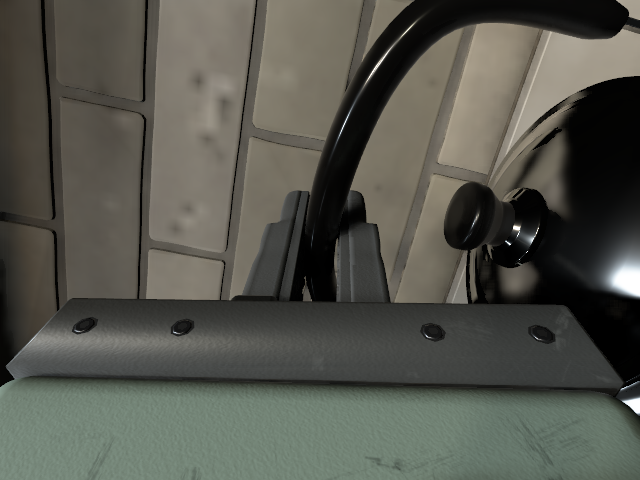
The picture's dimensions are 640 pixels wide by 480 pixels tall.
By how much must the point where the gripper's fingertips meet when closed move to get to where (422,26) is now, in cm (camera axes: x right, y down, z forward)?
(2.3, -3.8, -7.7)

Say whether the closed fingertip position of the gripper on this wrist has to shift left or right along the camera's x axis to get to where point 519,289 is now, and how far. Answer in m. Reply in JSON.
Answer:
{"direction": "right", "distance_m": 0.065}

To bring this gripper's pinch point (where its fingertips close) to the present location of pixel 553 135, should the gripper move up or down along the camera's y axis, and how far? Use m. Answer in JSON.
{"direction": "up", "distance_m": 0.023}

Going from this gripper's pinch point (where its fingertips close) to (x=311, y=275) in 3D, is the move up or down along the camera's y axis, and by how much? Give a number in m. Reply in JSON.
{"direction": "down", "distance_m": 0.027}

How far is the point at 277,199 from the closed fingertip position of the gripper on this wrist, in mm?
121

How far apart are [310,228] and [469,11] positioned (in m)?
0.073

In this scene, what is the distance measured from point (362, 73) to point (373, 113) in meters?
0.011

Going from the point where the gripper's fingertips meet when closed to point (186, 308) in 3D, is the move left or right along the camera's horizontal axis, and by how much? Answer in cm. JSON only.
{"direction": "left", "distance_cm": 3.1}

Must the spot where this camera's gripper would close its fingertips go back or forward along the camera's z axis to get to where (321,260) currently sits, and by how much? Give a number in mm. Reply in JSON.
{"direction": "back", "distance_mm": 36}

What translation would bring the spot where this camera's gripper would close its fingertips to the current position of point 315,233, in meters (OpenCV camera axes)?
(-0.004, 0.011, -0.042)

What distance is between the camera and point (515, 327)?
7.1 cm

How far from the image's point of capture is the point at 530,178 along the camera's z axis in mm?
125

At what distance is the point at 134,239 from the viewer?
0.289 m

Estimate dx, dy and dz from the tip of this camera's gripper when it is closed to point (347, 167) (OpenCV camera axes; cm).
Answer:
(0.6, -0.8, -5.6)

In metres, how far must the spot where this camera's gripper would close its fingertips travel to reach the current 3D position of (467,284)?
0.078

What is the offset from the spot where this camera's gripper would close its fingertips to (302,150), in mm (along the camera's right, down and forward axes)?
(-15, -53, 102)

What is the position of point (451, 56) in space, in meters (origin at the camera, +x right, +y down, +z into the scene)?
(0.090, -0.126, 0.244)

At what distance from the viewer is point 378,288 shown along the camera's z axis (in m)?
0.100

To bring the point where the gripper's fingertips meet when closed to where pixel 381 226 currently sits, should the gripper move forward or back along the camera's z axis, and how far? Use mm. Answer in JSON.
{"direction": "forward", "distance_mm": 122}
